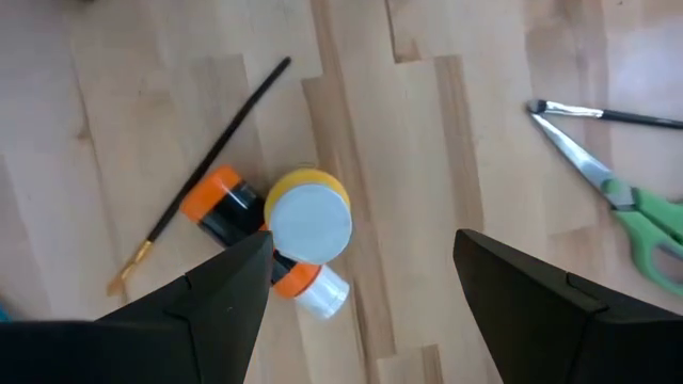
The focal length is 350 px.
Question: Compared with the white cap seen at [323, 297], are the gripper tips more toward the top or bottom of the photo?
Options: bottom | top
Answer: top

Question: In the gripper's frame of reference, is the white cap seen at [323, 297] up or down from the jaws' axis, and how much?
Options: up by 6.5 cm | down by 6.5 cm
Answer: down by 6.5 cm

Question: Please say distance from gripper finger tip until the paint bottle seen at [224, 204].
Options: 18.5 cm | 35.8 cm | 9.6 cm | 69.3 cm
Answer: 9.6 cm

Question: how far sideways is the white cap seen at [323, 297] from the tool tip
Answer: Left by 2.0 cm

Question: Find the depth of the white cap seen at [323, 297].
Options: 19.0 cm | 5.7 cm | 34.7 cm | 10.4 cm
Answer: 19.0 cm

